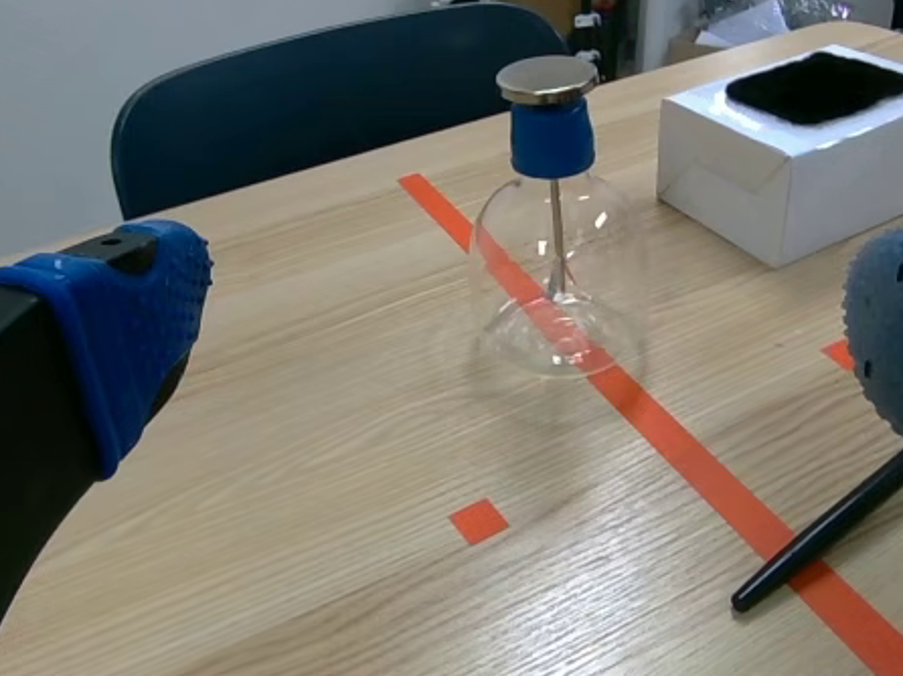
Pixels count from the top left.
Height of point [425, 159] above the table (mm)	0
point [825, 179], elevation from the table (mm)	55
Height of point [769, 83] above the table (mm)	83
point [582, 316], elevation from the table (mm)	43
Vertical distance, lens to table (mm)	283
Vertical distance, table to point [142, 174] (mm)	19
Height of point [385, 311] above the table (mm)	0
